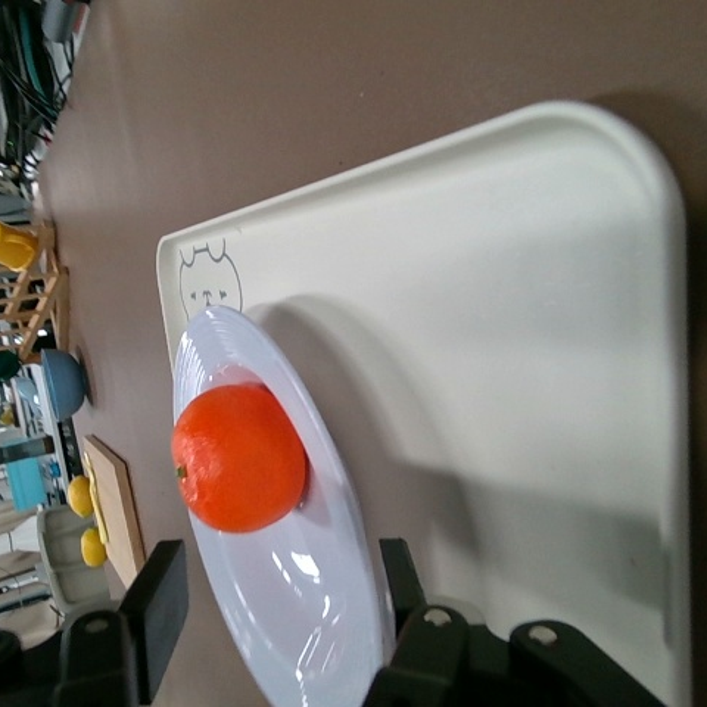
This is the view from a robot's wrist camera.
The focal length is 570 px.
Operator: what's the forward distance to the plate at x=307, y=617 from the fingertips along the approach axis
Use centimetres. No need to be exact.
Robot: Around 12cm.
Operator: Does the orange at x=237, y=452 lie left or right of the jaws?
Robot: Left.
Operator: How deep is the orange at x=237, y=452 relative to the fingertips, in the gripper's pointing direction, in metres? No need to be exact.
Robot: Around 0.09m.
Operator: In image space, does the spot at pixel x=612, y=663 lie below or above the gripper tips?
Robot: Below.
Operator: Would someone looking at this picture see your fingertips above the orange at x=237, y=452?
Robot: No.
